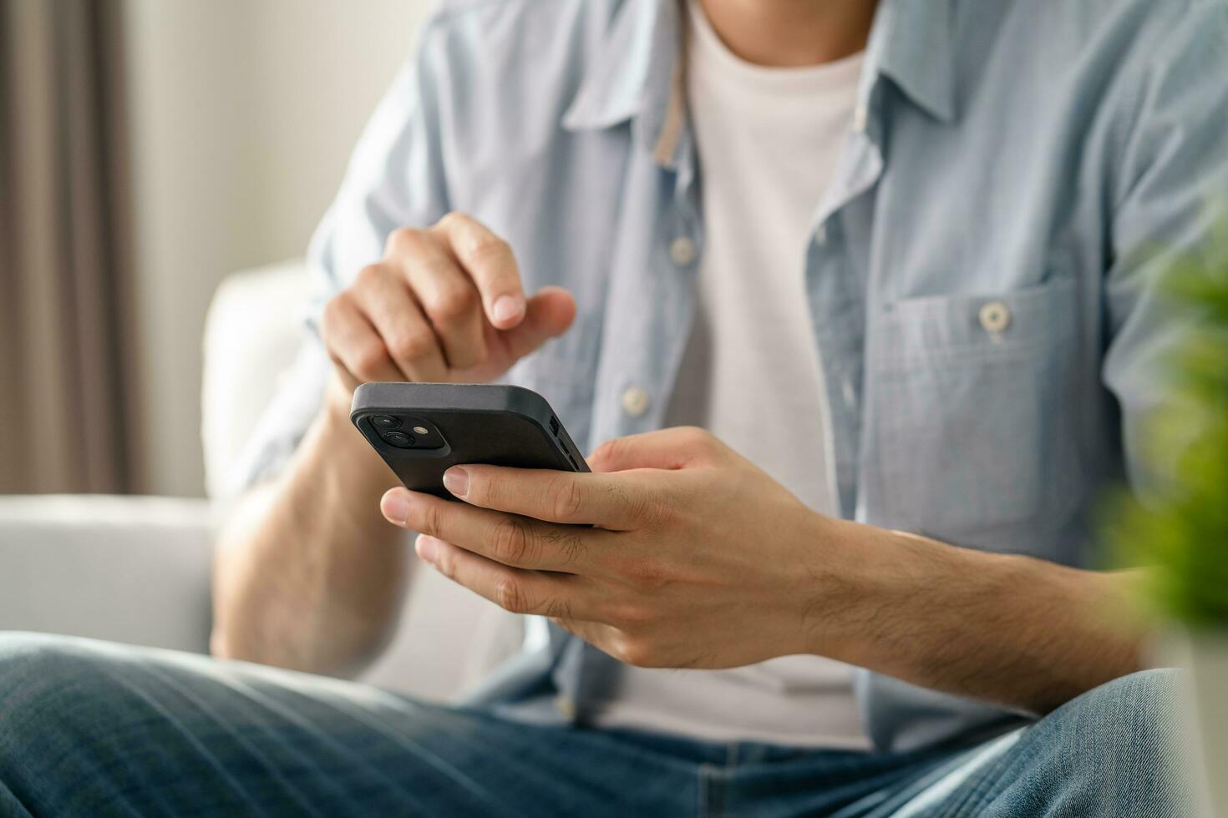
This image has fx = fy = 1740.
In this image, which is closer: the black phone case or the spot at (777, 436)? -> the black phone case
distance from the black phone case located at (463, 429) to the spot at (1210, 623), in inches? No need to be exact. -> roughly 13 in
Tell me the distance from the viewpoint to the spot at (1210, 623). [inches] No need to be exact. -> roughly 19 in
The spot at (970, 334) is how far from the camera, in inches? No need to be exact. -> roughly 40 in
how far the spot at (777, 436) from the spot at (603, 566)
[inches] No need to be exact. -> roughly 12 in
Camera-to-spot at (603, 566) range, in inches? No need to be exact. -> roughly 30 in
